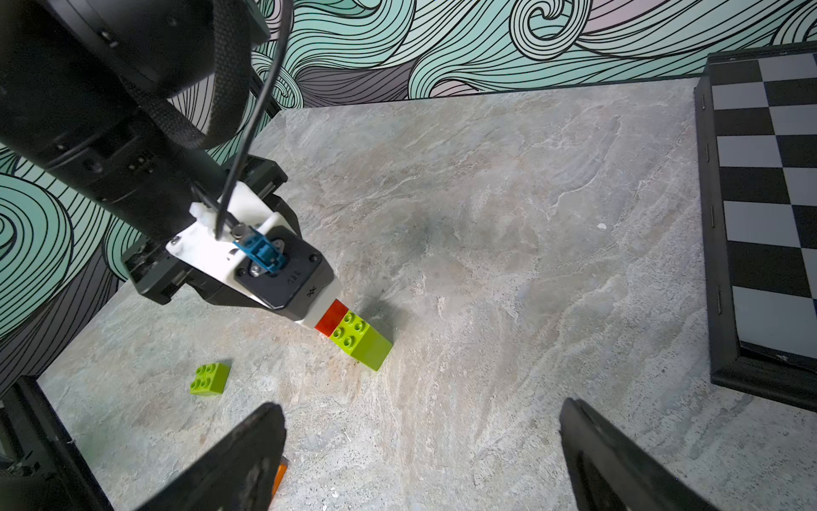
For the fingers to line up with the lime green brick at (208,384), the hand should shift 25.4 cm to the left.
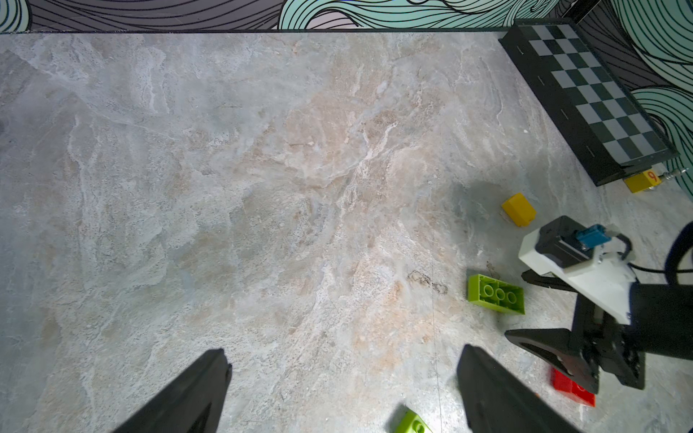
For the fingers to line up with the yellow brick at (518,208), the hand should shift 26.7 cm to the right.
